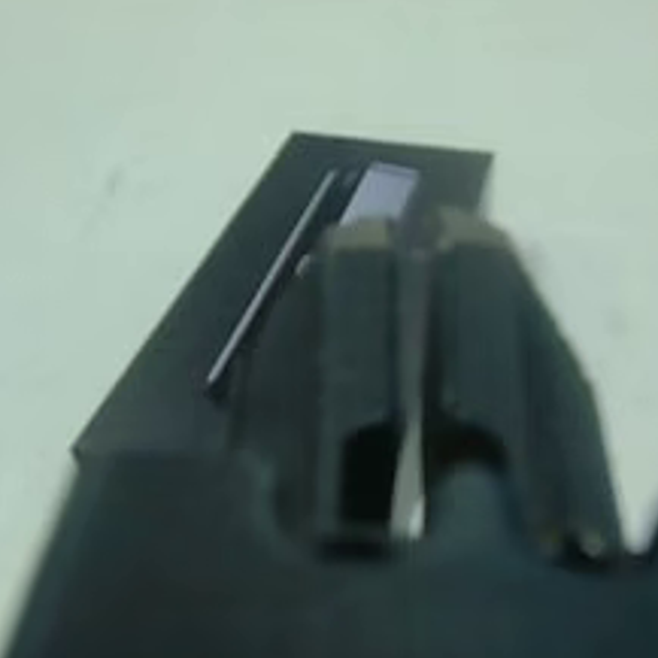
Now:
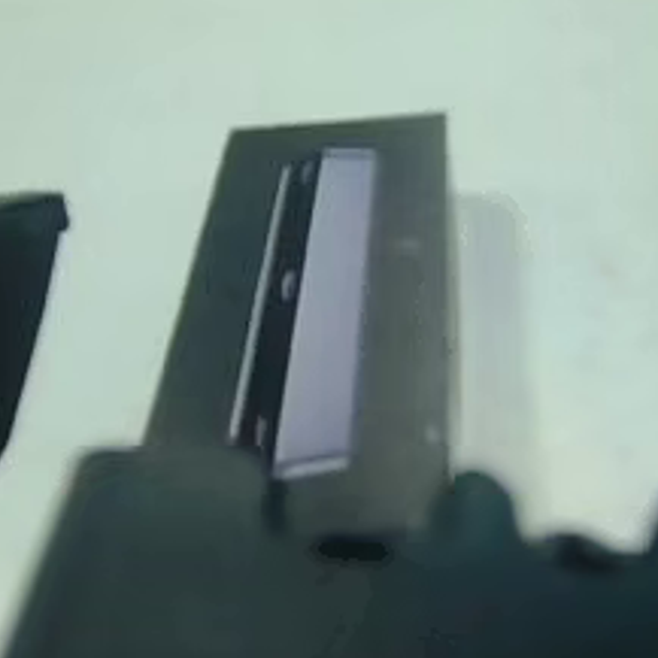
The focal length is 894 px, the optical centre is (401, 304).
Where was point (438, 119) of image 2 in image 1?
[485, 157]
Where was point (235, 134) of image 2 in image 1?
[294, 136]
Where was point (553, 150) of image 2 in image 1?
[594, 216]
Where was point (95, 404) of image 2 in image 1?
[104, 348]
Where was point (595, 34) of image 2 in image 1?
out of view
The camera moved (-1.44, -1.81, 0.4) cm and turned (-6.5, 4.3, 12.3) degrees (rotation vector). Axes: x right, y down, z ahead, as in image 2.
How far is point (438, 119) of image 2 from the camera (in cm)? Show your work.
Match in image 1: (485, 157)
Lens distortion: small
With the camera's turn undone = (485, 157) rotated by (6.5, -4.3, -12.3) degrees = (374, 44)
Disparity in y = 44 − 119 = -75 px
Pixels from centre = 44 − 304 = -260 px
Depth = (focal length × move down − pixels from centre × move ahead) ÷ disparity = (894 × (-1.81) − (-260) × 0.4) ÷ (-75) = (-1618.14 − (-104)) ÷ (-75) = -1514.14 ÷ (-75) = 20.2 cm
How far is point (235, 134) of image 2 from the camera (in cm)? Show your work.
Match in image 1: (294, 136)
Lens distortion: small
With the camera's turn undone = (294, 136) rotated by (6.5, -4.3, -12.3) degrees = (176, 61)
Disparity in y = 61 − 134 = -73 px
Pixels from centre = 61 − 304 = -243 px
Depth = (focal length × move down − pixels from centre × move ahead) ÷ disparity = (894 × (-1.81) − (-243) × 0.4) ÷ (-73) = (-1618.14 − (-97.2)) ÷ (-73) = -1520.94 ÷ (-73) = 20.8 cm
